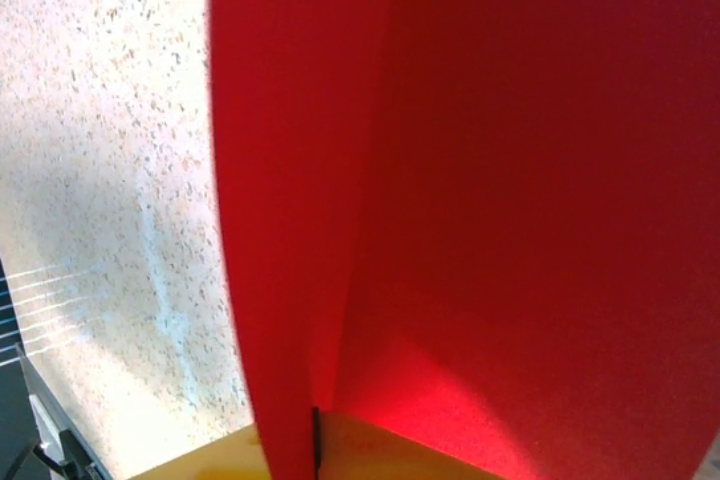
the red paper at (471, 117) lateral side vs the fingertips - Right
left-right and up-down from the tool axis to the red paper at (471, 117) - Right: 1.0 inches / up: 2.1 inches
